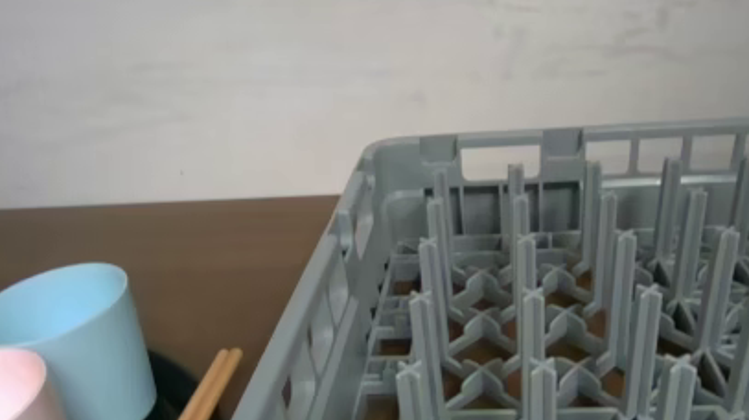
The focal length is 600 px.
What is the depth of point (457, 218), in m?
0.49
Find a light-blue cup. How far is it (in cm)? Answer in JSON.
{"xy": [83, 332], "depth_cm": 30.1}
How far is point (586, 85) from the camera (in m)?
0.58
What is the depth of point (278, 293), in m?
0.49
